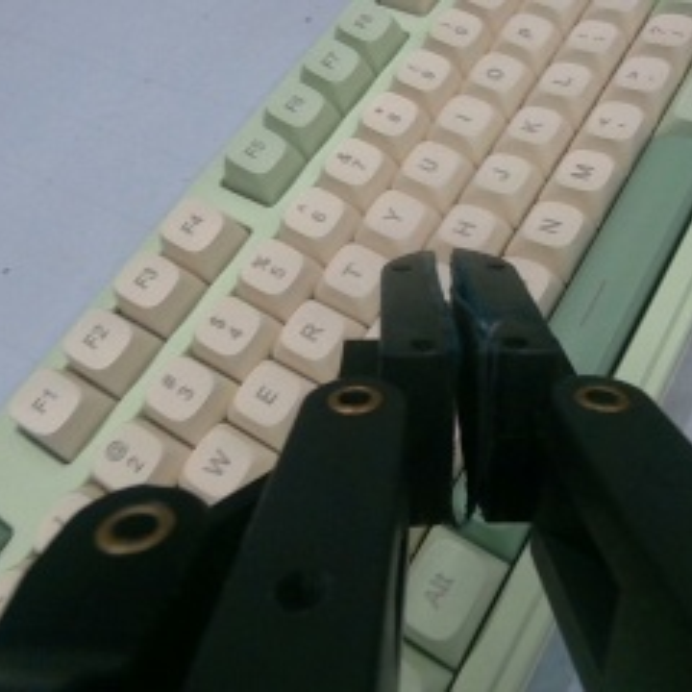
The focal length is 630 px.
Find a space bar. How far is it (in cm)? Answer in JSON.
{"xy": [595, 321], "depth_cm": 14.2}
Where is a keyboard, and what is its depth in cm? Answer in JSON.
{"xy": [546, 134], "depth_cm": 16.9}
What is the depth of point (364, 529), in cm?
5.8
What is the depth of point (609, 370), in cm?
14.4
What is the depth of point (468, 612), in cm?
12.0
